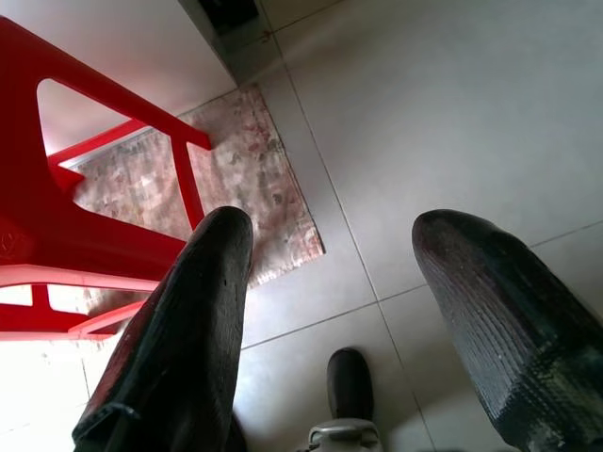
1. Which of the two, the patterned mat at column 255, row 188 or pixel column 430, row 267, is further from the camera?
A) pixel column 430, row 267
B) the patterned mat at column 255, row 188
B) the patterned mat at column 255, row 188
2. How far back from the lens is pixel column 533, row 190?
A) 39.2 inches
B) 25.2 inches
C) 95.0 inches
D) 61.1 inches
B) 25.2 inches
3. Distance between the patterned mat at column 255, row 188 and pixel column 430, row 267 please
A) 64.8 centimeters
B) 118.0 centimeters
A) 64.8 centimeters
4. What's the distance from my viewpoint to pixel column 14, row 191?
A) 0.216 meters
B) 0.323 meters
B) 0.323 meters
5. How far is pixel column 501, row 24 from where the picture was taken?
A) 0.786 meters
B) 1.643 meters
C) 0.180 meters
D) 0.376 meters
A) 0.786 meters
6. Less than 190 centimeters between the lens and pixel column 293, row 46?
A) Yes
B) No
A) Yes
